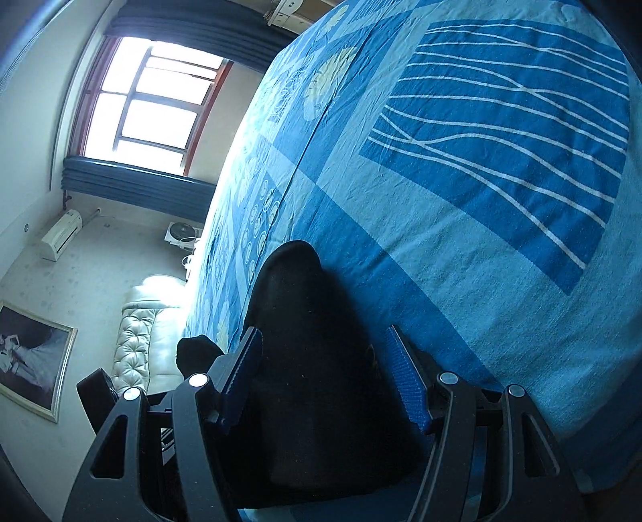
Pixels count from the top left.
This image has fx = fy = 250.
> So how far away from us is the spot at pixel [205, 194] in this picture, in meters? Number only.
2.70
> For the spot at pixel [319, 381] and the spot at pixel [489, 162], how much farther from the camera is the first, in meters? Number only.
0.03
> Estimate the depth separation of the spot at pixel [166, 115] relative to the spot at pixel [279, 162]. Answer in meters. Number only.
1.80
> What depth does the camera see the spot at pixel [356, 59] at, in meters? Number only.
0.20
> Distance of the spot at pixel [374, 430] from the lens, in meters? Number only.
0.09
